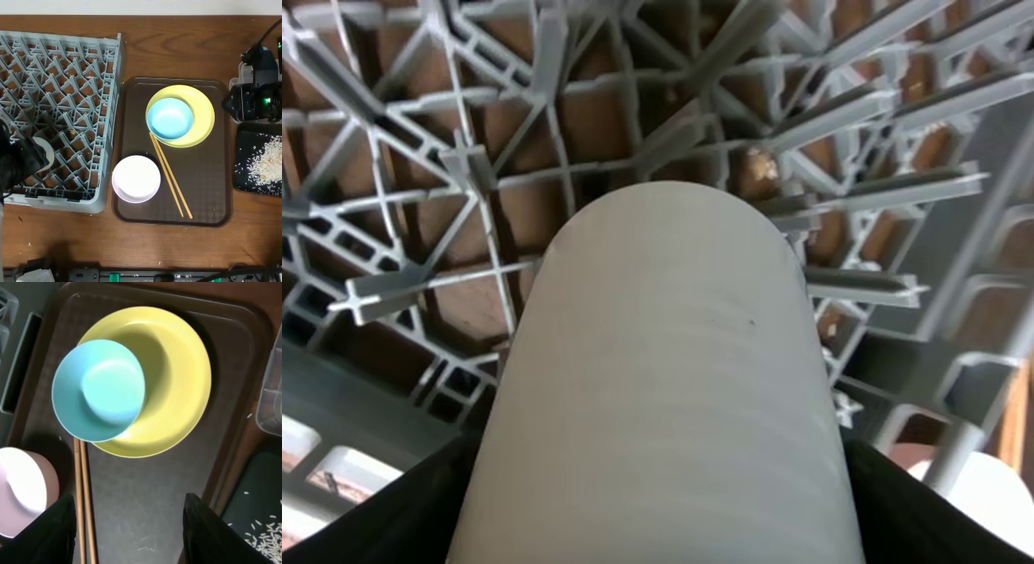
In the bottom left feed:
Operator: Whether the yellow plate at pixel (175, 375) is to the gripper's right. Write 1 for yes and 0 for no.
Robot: 1
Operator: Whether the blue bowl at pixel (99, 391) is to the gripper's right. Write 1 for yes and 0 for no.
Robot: 0
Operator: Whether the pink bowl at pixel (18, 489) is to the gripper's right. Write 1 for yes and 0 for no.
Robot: 0
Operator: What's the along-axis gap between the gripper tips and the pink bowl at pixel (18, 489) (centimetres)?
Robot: ~23.0 cm
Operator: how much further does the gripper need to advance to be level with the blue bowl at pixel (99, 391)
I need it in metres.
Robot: ~0.255 m
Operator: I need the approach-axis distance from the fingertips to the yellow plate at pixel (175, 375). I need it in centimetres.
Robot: ~23.3 cm
